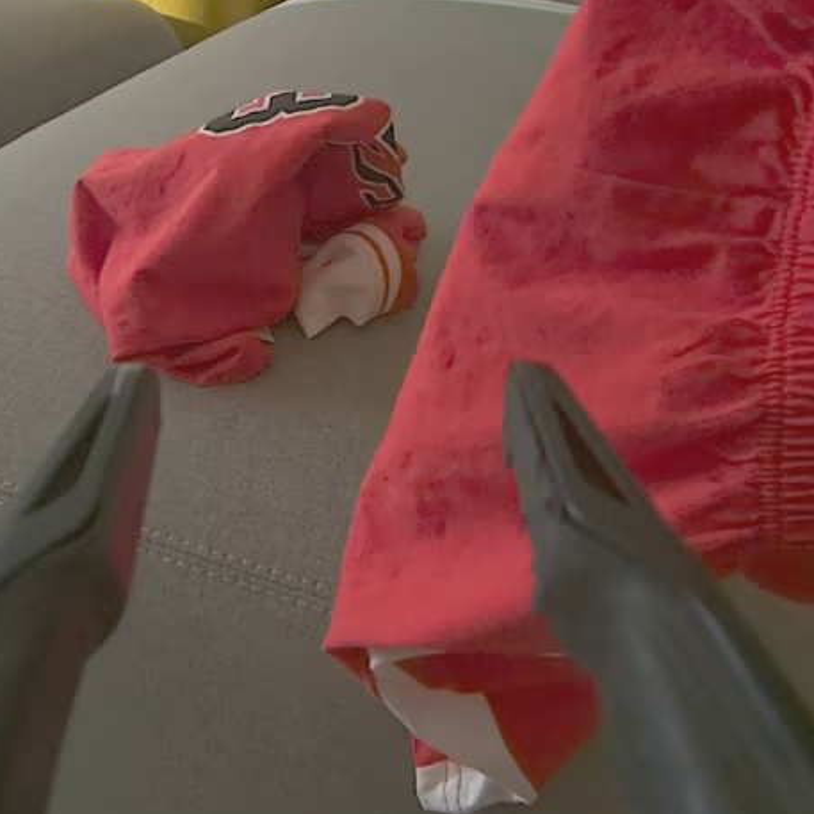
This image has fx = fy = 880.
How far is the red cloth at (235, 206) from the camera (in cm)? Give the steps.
Real size ≈ 9.9 cm
Endpoints: (206, 126), (278, 321)
Apparent size = √((278 - 206)² + (321 - 126)²) = 208 px
Distance = focal length · real size / apparent size = 880 · 9.9 / 208 = 41.9 cm
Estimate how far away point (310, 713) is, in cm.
35.0
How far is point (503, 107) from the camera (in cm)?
76.8
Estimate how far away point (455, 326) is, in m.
0.224
